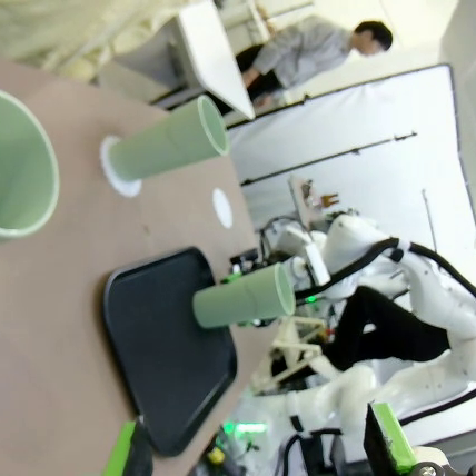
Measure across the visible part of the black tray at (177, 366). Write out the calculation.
Physical size ≈ 26.3 cm
Edge pixels: (146, 262), (197, 427)
Size in pixels = √((197 - 146)² + (427 - 262)²) = 173 px
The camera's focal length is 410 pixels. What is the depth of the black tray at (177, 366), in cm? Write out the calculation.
Distance from the camera = focal length × physical size / size in pixels = 410 × 26.3 / 173 = 62.3 cm
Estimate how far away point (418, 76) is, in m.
2.345
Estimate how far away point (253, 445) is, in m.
1.020
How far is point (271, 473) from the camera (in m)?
1.181
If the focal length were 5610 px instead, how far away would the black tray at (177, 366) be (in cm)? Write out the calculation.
Distance from the camera = focal length × physical size / size in pixels = 5610 × 26.3 / 173 = 852.8 cm
